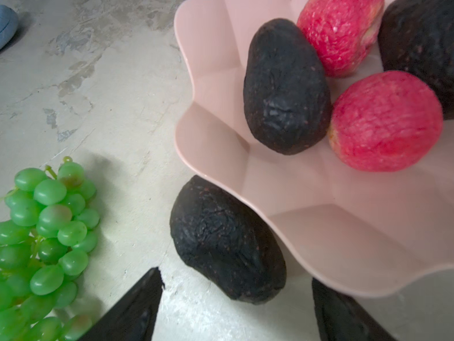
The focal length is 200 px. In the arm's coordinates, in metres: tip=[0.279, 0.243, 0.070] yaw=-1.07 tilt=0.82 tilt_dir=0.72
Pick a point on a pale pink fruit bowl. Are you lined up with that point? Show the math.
Pale pink fruit bowl: at (371, 230)
Spot straight below the gripper: (241, 276)
Offset right in the image ≈ 0.070 m
Offset up in the image ≈ 0.022 m
Image right, in the arm's axes = (cos(yaw), sin(yaw)) = (cos(-1.07), sin(-1.07)) = (0.480, -0.877)
Image up, in the arm's axes = (-sin(yaw), cos(yaw)) = (0.877, 0.480)
Move = offset right × image right + offset up × image up = 0.070 × (0.480, -0.877) + 0.022 × (0.877, 0.480) = (0.053, -0.051) m
Target = tip + move = (0.279, 0.243) + (0.053, -0.051) = (0.332, 0.192) m
Distance to move = √(0.053² + (-0.051)²) = 0.074 m
Lined up (within 0.02 m)? 0.074 ≥ 0.02, so no
